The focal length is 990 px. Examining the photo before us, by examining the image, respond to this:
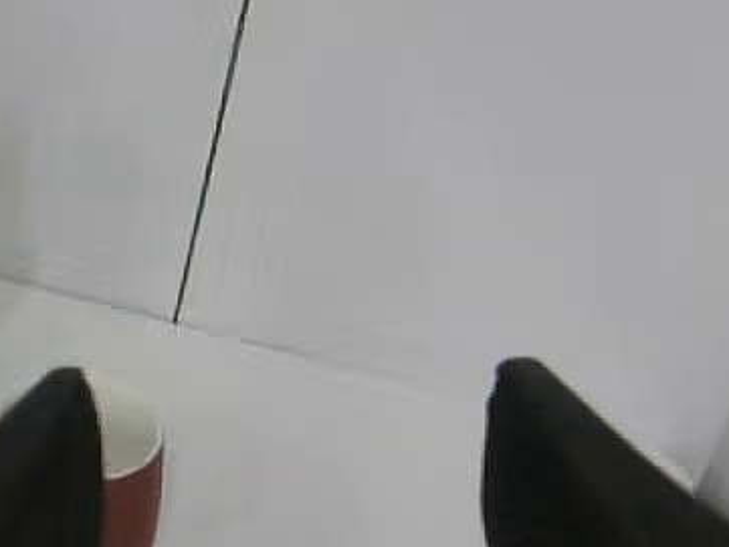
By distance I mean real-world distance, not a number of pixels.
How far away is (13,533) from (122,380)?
523 millimetres

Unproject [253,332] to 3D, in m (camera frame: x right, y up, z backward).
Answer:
(-0.080, -0.042, -0.711)

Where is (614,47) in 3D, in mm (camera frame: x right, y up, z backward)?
(153, 139, -613)

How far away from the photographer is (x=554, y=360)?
717 millimetres

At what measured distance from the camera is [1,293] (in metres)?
0.66

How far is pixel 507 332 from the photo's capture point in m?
0.70

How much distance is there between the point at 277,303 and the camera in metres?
0.70

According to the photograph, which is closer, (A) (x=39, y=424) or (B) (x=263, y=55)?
(A) (x=39, y=424)

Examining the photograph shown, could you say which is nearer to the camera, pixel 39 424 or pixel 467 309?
pixel 39 424

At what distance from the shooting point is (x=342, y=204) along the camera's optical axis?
66.4 centimetres

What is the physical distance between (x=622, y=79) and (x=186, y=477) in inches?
14.00

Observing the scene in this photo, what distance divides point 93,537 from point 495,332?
0.60 meters

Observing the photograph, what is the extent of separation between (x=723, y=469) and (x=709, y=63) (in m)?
0.30

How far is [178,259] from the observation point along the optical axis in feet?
2.26

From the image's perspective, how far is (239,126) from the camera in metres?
0.64

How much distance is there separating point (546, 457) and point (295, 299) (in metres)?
0.60

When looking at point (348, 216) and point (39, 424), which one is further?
point (348, 216)

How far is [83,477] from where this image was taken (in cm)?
10.9

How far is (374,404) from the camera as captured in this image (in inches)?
24.85

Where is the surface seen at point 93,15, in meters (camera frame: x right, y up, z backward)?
(-0.170, 0.163, -0.611)

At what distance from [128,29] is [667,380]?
44.4 cm
